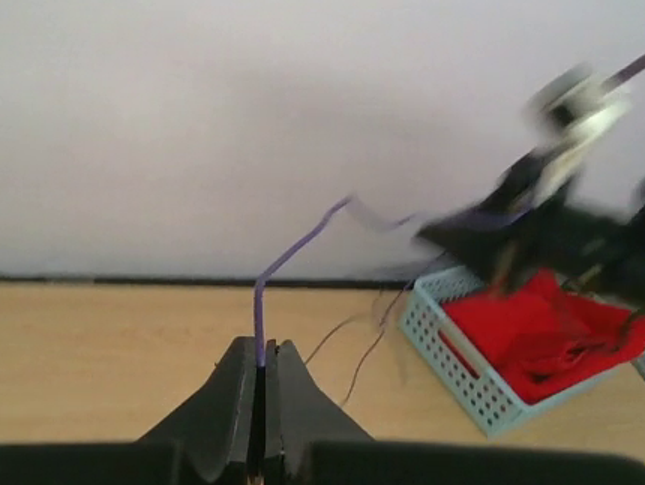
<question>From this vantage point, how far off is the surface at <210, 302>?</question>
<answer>Approximately 0.724 m.</answer>
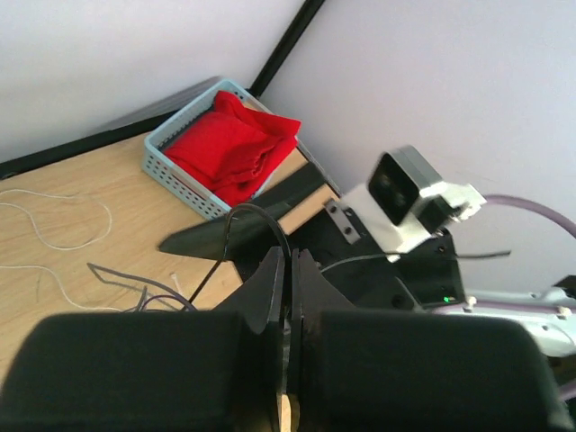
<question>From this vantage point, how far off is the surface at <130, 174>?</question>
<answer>Approximately 0.629 m.</answer>
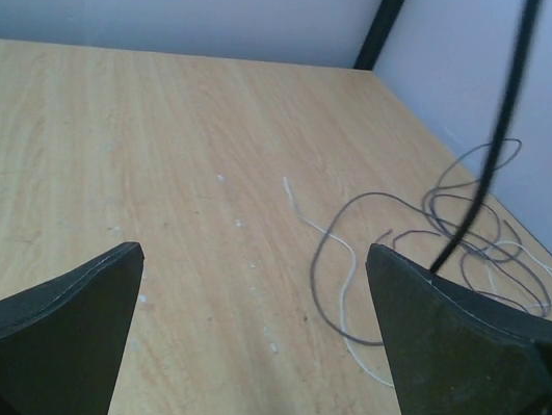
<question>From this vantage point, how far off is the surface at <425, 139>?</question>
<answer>Approximately 0.656 m.</answer>
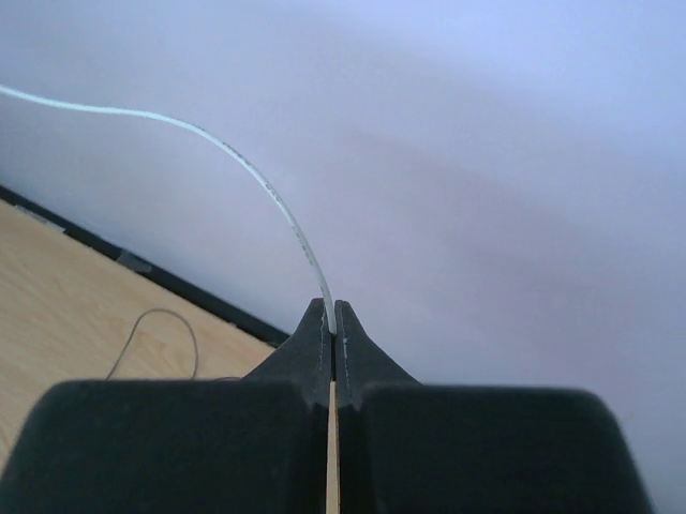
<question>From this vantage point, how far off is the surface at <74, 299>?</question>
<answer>Approximately 0.545 m.</answer>
